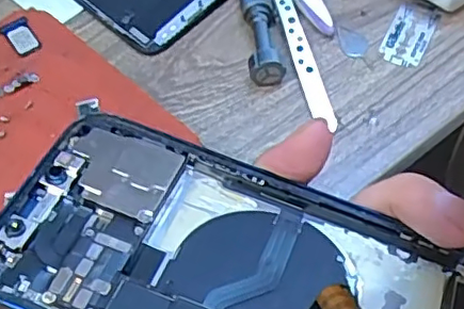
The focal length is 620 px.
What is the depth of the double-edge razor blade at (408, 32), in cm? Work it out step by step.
Edge pixels: (423, 8), (395, 65)
True span ~ 3.2 cm
Span in pixels = sqrt((423 - 395)**2 + (65 - 8)**2) = 64 px
Distance from the camera = focal length * true span / span in pixels = 620 * 3.2 / 64 = 31.0 cm
